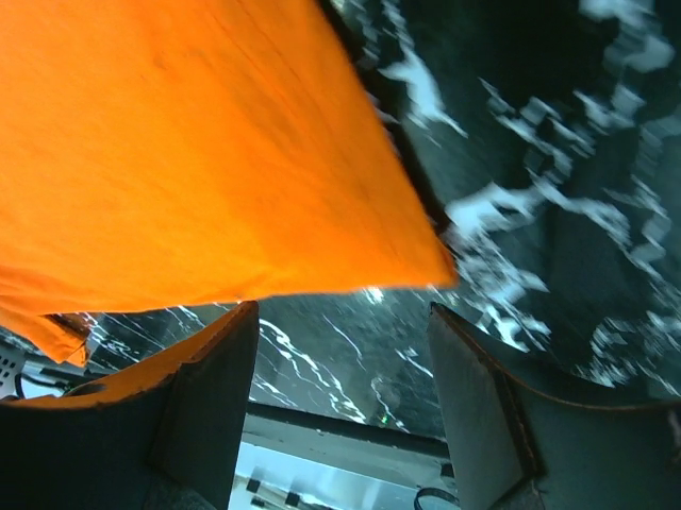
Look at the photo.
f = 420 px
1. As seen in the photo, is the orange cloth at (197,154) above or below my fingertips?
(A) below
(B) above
(B) above
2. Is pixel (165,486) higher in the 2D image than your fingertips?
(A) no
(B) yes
(A) no
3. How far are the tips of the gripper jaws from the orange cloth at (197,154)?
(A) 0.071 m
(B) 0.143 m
(A) 0.071 m
